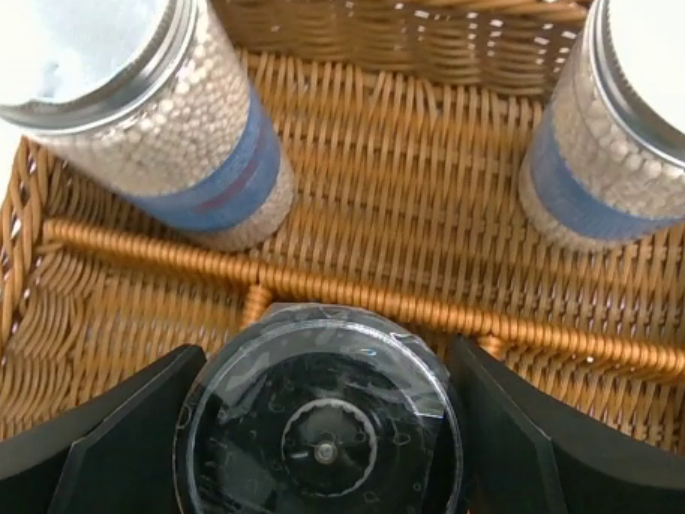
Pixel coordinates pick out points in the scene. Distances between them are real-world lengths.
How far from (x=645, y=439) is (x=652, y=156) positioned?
0.156 m

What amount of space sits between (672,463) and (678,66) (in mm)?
76

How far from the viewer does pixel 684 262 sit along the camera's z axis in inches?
9.55

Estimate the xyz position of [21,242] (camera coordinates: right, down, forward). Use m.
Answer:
(-0.122, -0.006, 0.224)

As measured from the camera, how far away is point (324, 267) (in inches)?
10.36

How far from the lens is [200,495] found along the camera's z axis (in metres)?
0.120

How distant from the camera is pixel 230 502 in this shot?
0.119 metres

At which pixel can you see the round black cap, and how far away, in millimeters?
(321, 454), 119 millimeters

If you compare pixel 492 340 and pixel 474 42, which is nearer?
pixel 492 340

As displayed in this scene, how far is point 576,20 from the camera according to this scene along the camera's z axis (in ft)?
0.717

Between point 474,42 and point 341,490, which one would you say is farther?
point 474,42

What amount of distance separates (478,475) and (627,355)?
100mm

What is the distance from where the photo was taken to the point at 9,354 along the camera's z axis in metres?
0.227

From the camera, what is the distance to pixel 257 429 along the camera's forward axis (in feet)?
0.398

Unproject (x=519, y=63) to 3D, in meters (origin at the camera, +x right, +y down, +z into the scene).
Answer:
(0.074, -0.080, 0.247)

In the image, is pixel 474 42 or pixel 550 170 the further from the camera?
pixel 474 42

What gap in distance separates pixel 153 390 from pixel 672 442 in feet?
0.704

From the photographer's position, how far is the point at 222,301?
0.263 metres
